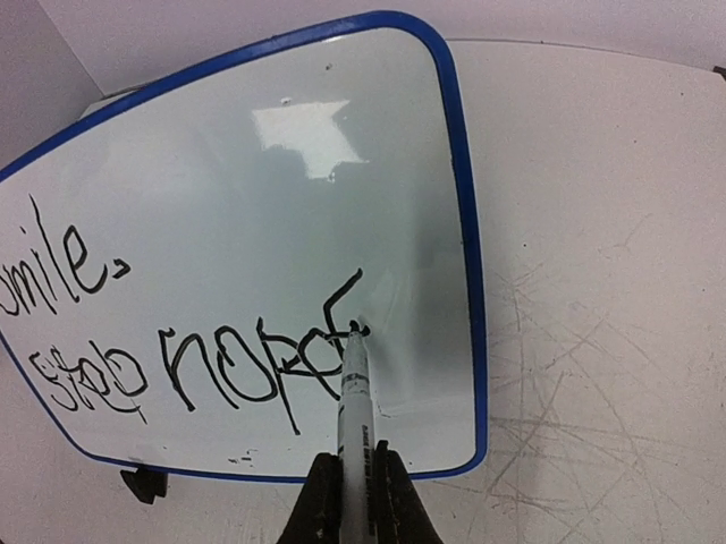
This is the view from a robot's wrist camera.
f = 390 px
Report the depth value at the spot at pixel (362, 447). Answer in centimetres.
8.8cm
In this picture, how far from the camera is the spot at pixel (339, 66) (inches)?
4.2in
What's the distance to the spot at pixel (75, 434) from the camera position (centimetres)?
22.4cm
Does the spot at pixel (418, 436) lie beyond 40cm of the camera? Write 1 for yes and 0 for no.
0
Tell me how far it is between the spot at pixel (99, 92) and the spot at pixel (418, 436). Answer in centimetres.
90.0cm
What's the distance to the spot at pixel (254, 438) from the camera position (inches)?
7.5in
